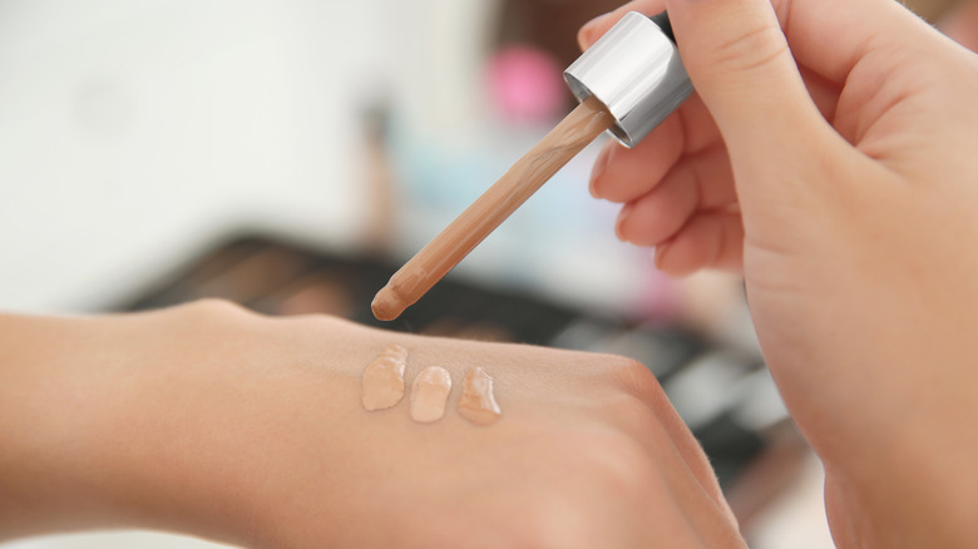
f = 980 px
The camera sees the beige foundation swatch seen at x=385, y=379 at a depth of 0.18m.
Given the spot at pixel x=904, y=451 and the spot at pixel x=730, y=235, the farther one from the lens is the spot at pixel x=730, y=235.
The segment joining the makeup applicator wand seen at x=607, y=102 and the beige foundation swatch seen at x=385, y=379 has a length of 0.06m.
